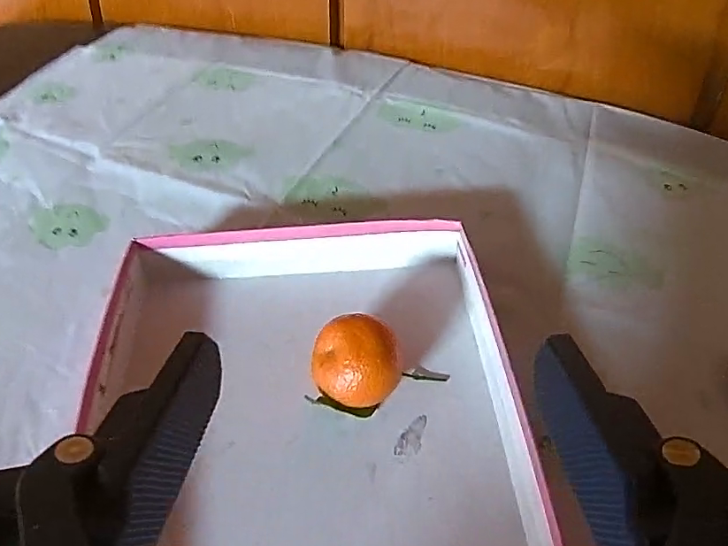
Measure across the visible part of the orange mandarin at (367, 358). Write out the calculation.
True size ≈ 4.1 cm
Endpoints: (346, 314), (386, 399)
Size in pixels = √((386 − 346)² + (399 − 314)²) = 94 px
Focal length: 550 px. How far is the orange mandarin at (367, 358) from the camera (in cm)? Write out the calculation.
Distance from the camera = focal length × true size ÷ size in pixels = 550 × 4.1 ÷ 94 = 24.0 cm
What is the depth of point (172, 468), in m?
0.073
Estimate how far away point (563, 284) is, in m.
0.300
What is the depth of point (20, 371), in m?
0.240
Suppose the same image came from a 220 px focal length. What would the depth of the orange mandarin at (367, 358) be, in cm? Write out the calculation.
Distance from the camera = focal length × true size ÷ size in pixels = 220 × 4.1 ÷ 94 = 9.6 cm
